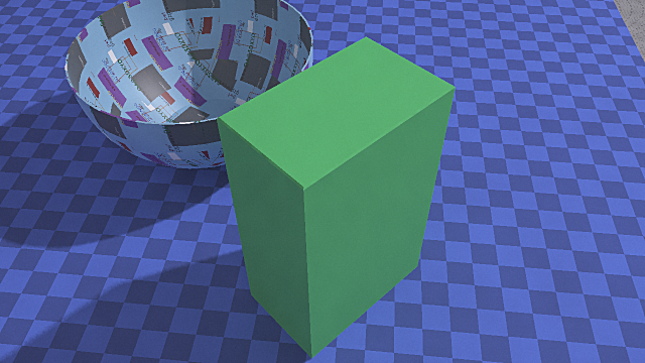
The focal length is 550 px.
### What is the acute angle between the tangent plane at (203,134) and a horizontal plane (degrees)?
86°.

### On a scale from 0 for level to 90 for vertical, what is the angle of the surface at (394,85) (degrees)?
0°.

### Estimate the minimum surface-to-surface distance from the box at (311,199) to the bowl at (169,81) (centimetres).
6.0 cm.

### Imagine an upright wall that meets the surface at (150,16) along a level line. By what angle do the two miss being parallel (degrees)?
8°.

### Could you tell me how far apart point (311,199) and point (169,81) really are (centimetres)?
30.2 cm.

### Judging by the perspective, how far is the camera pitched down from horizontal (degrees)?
47°.

